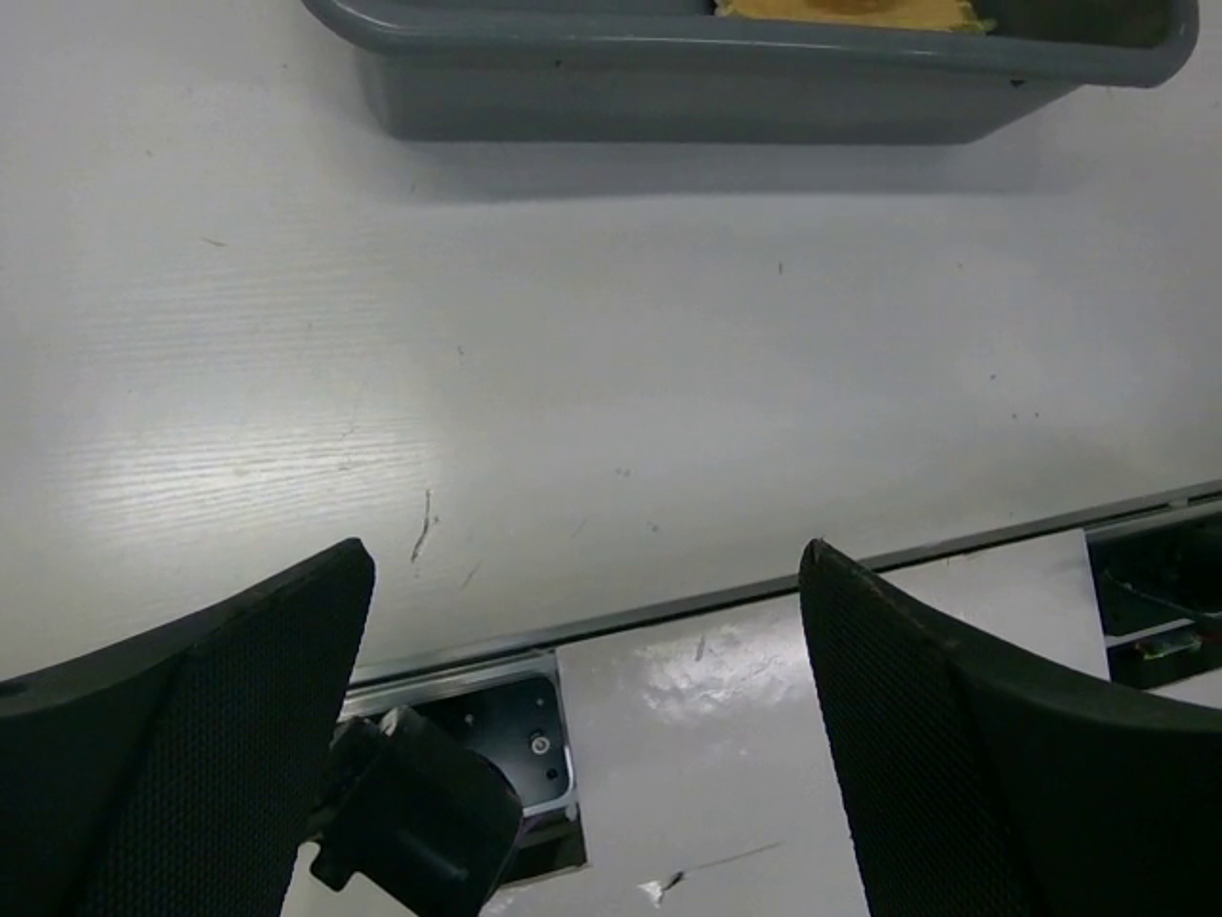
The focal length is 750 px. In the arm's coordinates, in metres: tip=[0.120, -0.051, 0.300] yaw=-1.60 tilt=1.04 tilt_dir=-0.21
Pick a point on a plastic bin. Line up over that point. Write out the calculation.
Plastic bin: pixel (451, 67)
Where the gripper would land: (450, 555)
Gap right in the image ≈ -0.017 m
Gap up in the image ≈ 0.225 m
Image right, in the arm's axes = (cos(yaw), sin(yaw)) = (cos(-1.60), sin(-1.60)) = (-0.029, -1.000)
Image up, in the arm's axes = (-sin(yaw), cos(yaw)) = (1.000, -0.029)
Move = gap right * image right + gap up * image up = -0.017 * (-0.029, -1.000) + 0.225 * (1.000, -0.029) = (0.225, 0.010) m
Target = tip + move = (0.120, -0.051) + (0.225, 0.010) = (0.345, -0.041) m
Length of the move = sqrt(0.225^2 + 0.010^2) = 0.225 m
Already lined up (within 0.02 m)? 0.225 >= 0.02, so no
